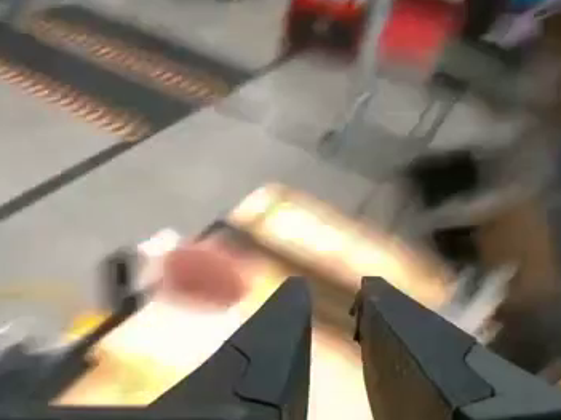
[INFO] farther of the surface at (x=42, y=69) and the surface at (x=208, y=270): the surface at (x=42, y=69)
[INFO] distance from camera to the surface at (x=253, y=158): 2.4m
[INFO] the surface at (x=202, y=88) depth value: 2.8m
